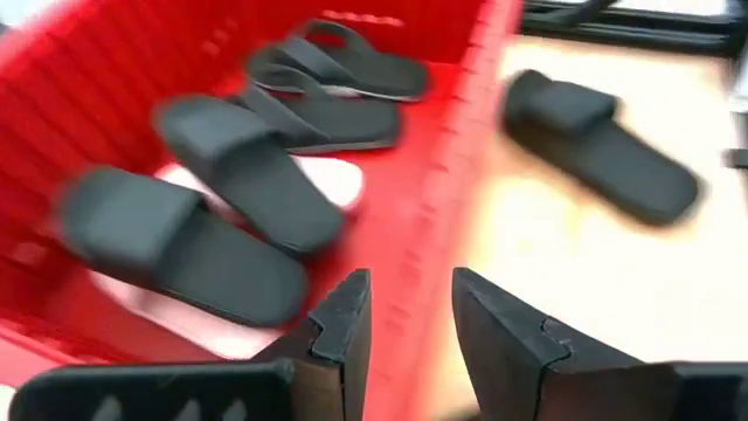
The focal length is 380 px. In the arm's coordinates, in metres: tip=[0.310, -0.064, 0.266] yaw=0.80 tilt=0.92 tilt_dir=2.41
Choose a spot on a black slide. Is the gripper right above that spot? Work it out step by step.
Black slide: at (144, 233)
Where the gripper would land: (407, 340)
Gap right in the image ~ -0.211 m
Gap up in the image ~ 0.111 m
Image right, in the arm's axes = (cos(yaw), sin(yaw)) = (cos(0.80), sin(0.80)) = (0.697, 0.717)
Image up, in the arm's axes = (-sin(yaw), cos(yaw)) = (-0.717, 0.697)
Move = gap right * image right + gap up * image up = -0.211 * (0.697, 0.717) + 0.111 * (-0.717, 0.697) = (-0.227, -0.074) m
Target = tip + move = (0.310, -0.064) + (-0.227, -0.074) = (0.083, -0.138) m
Distance to move = sqrt((-0.227)**2 + (-0.074)**2) = 0.239 m
Lined up (within 0.02 m)? 0.239 >= 0.02, so no
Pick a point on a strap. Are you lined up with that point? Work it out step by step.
Strap: at (567, 107)
Where the gripper would land: (407, 340)
Gap right in the image ~ 0.193 m
Gap up in the image ~ 0.285 m
Image right, in the arm's axes = (cos(yaw), sin(yaw)) = (cos(0.80), sin(0.80)) = (0.697, 0.717)
Image up, in the arm's axes = (-sin(yaw), cos(yaw)) = (-0.717, 0.697)
Move = gap right * image right + gap up * image up = 0.193 * (0.697, 0.717) + 0.285 * (-0.717, 0.697) = (-0.070, 0.337) m
Target = tip + move = (0.310, -0.064) + (-0.070, 0.337) = (0.240, 0.273) m
Distance to move = sqrt((-0.070)**2 + 0.337**2) = 0.344 m
Lined up (within 0.02 m)? 0.344 >= 0.02, so no
